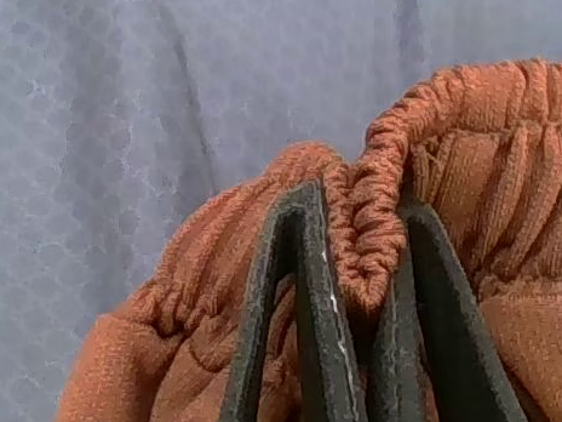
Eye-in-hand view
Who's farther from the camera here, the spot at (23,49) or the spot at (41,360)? the spot at (23,49)
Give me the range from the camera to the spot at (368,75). about 9.4 in
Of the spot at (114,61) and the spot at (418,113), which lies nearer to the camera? the spot at (418,113)
